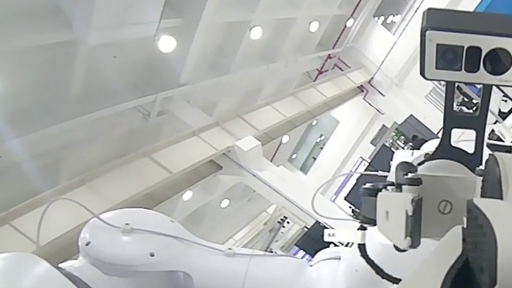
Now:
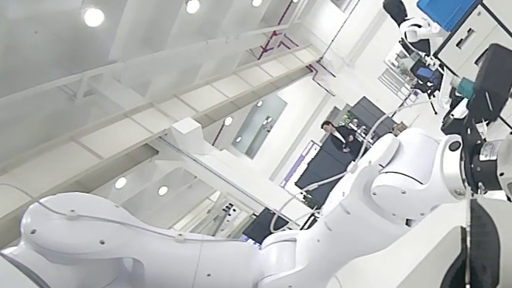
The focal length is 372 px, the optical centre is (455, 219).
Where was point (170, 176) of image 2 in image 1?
[231, 189]
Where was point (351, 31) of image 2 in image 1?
[400, 52]
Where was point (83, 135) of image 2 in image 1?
[155, 152]
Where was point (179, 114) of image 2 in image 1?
[241, 132]
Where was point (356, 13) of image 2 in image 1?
[405, 35]
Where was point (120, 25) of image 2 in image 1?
[190, 50]
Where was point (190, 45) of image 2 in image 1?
[251, 69]
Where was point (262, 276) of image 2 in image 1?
out of view
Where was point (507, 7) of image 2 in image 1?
out of view
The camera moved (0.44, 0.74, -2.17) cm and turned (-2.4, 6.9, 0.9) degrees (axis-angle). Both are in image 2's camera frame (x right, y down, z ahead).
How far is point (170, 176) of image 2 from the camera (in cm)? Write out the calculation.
Match in image 1: (231, 189)
Lens distortion: too large to triangulate
Estimated depth ≈ 509.7 cm
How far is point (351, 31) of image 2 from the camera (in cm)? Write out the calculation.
Match in image 1: (400, 52)
Lens distortion: small
With the camera's turn undone = (400, 52) rotated by (2.4, -6.9, -0.9) degrees = (349, 29)
Shift in x = 349 − 351 = -2 px, too small to triangulate
Estimated depth ≈ 560.8 cm
